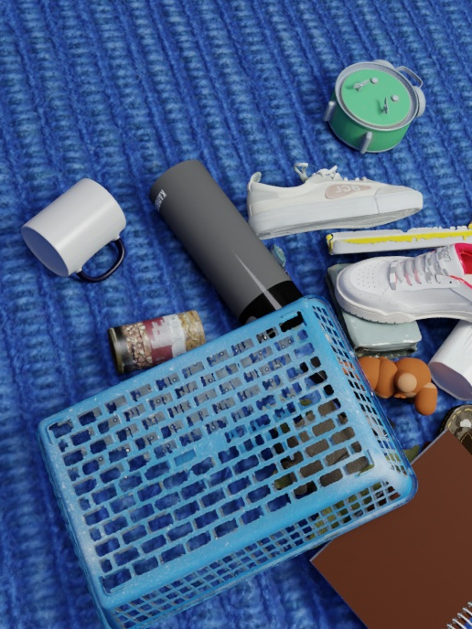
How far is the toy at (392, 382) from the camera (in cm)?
101.9
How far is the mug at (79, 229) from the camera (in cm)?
102.5
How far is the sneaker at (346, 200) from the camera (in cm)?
111.4
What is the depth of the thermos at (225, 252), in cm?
104.9
